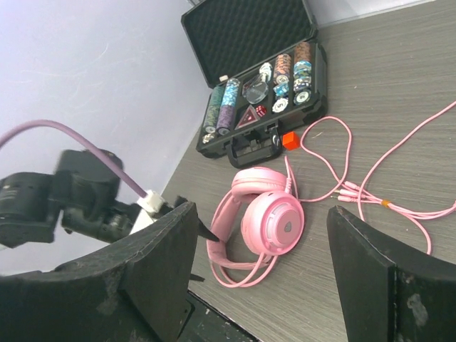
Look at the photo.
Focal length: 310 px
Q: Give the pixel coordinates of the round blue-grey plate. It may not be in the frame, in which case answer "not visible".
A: not visible
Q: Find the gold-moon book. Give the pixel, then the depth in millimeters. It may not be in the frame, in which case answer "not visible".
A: not visible
